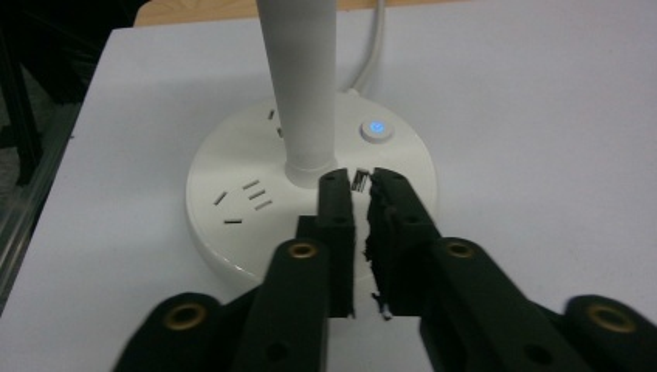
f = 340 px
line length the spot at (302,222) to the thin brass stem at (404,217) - no thin brass stem visible
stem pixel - (302,86)
